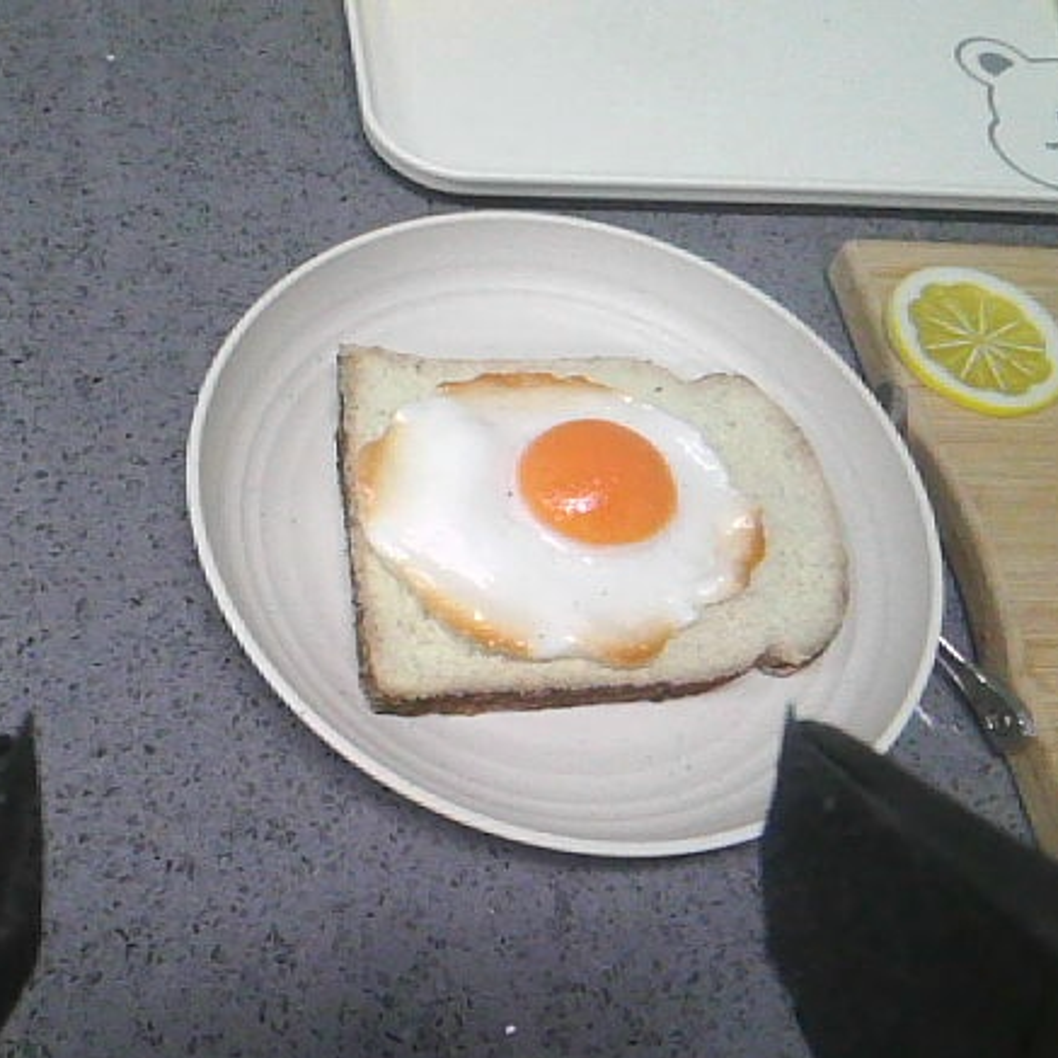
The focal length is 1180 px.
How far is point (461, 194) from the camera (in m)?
0.403
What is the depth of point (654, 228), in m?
0.409
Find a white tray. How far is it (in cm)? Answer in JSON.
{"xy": [851, 102], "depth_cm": 46.9}
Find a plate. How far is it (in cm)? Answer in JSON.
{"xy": [642, 775], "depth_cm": 29.1}
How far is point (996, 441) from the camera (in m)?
0.354
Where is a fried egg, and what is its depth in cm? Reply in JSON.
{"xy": [560, 519], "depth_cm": 30.3}
